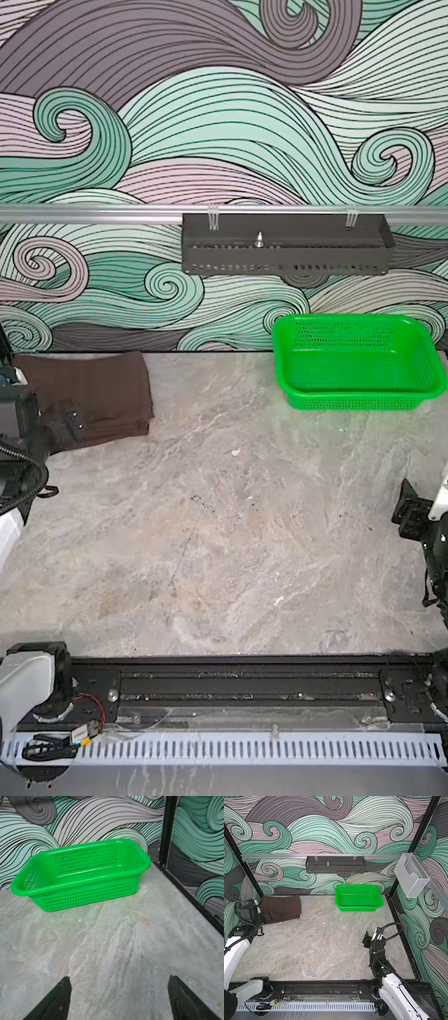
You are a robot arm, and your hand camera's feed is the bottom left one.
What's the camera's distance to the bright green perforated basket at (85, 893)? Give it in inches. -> 14.0 inches
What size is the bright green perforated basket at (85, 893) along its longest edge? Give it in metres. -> 0.362 metres
